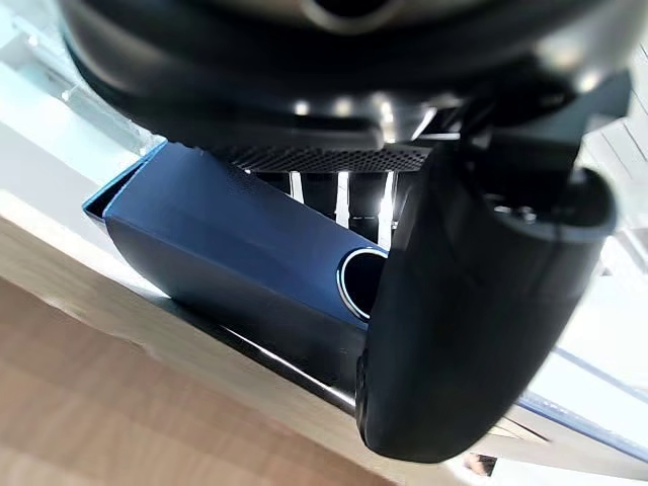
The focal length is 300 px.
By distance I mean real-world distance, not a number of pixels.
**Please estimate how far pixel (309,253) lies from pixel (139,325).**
8.1 cm

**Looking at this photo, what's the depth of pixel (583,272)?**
4.4 cm

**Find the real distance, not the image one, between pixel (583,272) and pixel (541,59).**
3.0 cm

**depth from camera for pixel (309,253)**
9.5 cm

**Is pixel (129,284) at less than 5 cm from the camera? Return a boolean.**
false

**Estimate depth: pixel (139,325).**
12.2 cm

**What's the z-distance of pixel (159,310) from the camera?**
10.8 cm

